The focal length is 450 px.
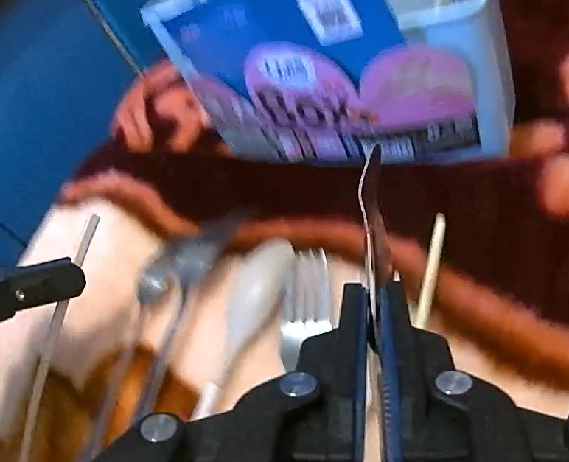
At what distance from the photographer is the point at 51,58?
0.65 meters

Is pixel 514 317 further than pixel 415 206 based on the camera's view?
No

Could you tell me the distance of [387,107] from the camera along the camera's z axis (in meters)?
0.20

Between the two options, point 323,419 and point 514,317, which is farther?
point 514,317

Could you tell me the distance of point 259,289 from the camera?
8.57 inches

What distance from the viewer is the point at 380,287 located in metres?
0.12

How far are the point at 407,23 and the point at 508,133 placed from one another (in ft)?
0.28

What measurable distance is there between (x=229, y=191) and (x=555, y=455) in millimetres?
241

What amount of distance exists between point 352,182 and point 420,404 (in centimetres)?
16.9

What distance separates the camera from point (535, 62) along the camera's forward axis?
22.1 centimetres

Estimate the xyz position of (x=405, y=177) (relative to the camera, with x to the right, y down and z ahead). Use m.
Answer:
(0.060, -0.026, 0.221)

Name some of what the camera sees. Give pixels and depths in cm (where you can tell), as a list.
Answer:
- spoon (257,288): 21.9 cm
- metal knife (371,200)
- blue utensil box (337,59): 18.4 cm

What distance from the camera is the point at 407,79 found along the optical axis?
0.18 meters

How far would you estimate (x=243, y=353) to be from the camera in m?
0.21

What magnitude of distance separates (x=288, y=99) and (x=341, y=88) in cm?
3.3

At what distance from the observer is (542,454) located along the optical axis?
0.06m

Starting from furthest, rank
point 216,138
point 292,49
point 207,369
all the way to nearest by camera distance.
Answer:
1. point 216,138
2. point 207,369
3. point 292,49

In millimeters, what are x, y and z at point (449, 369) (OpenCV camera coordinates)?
(33, 29, 85)
